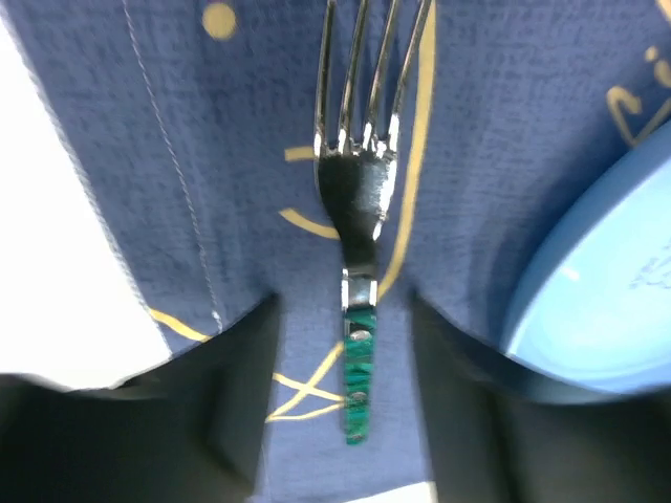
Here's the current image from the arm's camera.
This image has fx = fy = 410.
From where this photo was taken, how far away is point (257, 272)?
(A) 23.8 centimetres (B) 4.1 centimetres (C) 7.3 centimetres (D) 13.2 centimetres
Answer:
D
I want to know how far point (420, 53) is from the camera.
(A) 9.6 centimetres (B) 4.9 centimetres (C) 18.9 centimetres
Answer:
A
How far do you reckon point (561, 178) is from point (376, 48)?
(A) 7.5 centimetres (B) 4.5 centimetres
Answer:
A
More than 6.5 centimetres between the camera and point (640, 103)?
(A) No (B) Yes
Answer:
B
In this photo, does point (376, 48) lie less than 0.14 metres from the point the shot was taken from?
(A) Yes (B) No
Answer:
A
